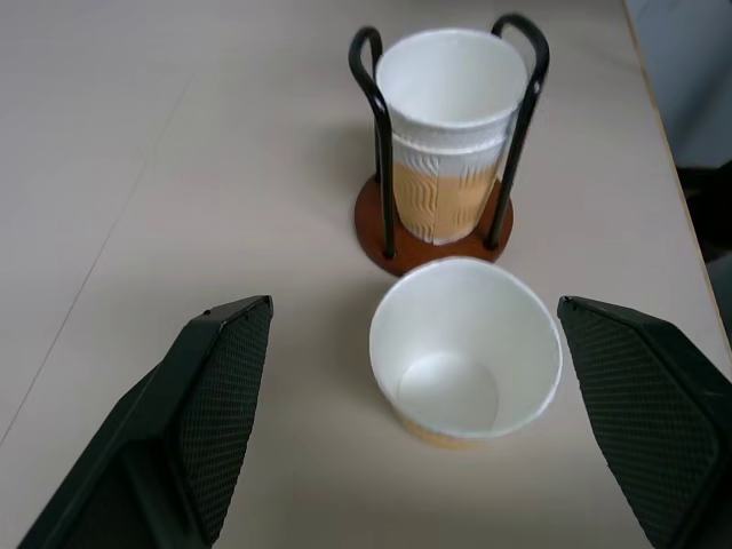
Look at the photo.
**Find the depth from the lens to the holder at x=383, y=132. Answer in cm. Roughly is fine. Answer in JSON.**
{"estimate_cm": 20}

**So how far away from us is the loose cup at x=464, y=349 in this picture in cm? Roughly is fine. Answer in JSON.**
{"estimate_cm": 24}

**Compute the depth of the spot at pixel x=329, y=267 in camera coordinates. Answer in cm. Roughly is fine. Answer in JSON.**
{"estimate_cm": 29}

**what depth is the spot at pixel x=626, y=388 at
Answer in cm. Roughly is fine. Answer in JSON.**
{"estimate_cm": 8}

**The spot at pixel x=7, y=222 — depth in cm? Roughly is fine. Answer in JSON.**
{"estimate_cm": 32}

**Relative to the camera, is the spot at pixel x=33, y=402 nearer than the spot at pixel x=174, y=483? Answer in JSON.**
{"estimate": false}

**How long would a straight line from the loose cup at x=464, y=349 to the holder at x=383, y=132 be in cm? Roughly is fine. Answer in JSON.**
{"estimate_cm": 12}

